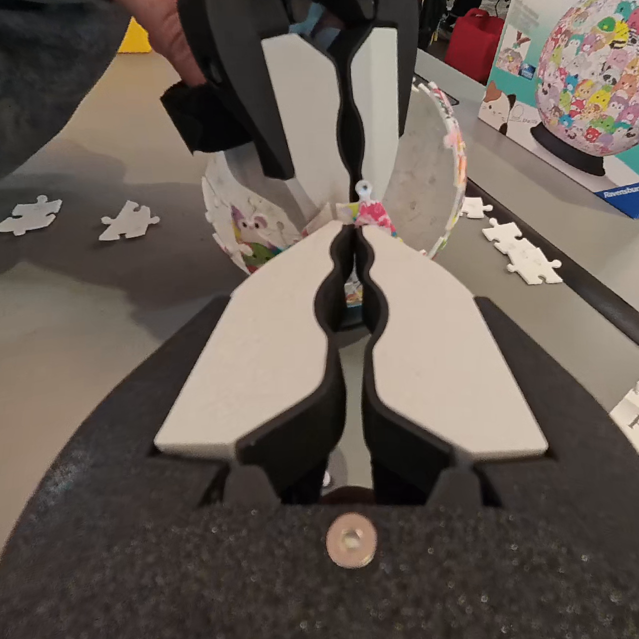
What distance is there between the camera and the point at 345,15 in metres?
0.13

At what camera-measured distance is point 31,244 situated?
26.1cm

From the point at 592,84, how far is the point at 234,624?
15.10 inches

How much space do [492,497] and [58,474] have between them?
0.208 feet

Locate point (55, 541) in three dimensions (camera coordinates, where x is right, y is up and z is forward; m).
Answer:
(-0.033, -0.027, 0.060)

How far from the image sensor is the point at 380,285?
0.316ft

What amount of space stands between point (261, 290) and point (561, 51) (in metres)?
0.35

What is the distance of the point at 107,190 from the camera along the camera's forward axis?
298 mm

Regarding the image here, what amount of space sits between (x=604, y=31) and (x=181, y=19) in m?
0.32

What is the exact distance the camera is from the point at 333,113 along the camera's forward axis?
128 mm

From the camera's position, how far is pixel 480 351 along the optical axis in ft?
0.26

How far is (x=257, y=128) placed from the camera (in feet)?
0.37

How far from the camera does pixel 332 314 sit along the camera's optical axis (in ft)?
0.33

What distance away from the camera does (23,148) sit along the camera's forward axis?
203 mm

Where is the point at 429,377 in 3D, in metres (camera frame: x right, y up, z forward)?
(0.021, -0.010, 0.076)

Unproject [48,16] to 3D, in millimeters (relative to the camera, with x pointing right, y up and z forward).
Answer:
(-112, 128, 162)
